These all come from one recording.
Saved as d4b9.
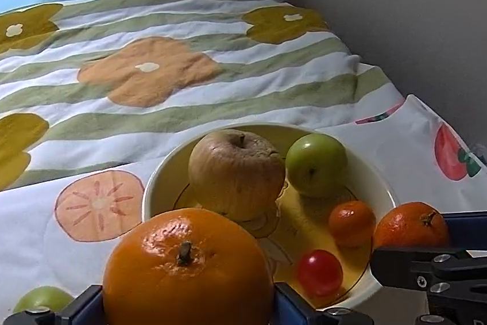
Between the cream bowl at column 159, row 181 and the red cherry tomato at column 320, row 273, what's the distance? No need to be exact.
around 14 cm
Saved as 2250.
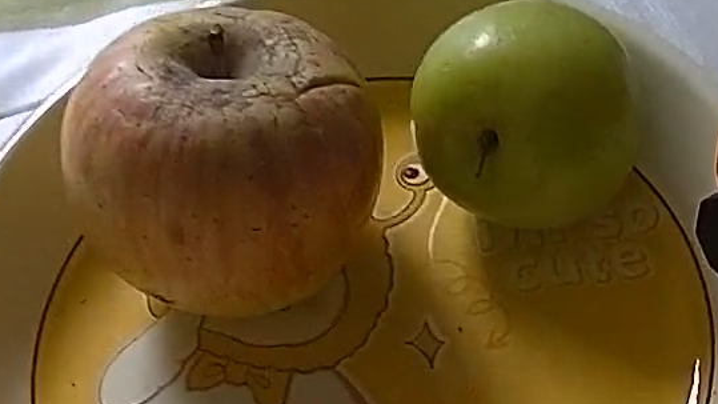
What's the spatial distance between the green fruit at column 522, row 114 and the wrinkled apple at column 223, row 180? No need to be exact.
around 7 cm
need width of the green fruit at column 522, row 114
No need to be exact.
around 5 cm
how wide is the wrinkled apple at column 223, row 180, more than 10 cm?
no
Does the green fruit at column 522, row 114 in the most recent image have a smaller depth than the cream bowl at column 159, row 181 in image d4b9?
yes
